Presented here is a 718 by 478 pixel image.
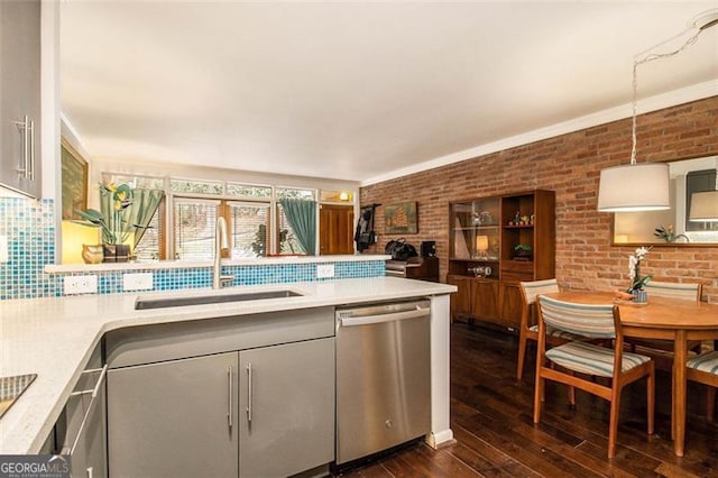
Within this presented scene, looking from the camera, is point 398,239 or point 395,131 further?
point 398,239

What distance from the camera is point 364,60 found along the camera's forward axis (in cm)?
247

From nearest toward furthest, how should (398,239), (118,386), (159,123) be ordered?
(118,386) → (159,123) → (398,239)

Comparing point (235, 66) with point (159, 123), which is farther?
point (159, 123)

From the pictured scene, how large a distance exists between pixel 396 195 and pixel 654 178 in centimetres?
449

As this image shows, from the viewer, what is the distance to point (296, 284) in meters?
2.22

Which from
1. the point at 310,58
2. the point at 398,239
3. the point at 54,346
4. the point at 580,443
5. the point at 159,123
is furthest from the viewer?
the point at 398,239

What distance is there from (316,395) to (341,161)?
176 inches

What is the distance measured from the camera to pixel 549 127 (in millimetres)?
3930

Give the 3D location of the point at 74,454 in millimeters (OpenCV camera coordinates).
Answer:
(-822, 624, 983)

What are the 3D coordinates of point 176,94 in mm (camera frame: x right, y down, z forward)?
(-1646, -1302, 3070)

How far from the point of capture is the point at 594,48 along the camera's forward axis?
7.61ft

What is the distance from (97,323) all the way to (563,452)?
7.97ft

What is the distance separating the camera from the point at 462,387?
111 inches

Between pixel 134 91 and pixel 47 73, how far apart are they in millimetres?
1463

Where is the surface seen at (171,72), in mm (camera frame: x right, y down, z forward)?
(-1473, -1306, 2666)

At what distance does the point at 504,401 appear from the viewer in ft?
8.52

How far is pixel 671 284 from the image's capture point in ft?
9.22

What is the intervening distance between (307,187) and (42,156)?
217 inches

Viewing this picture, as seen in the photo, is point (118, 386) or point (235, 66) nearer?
point (118, 386)

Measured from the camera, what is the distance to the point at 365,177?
284 inches

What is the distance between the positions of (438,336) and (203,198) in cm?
539

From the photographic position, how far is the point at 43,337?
1.08m
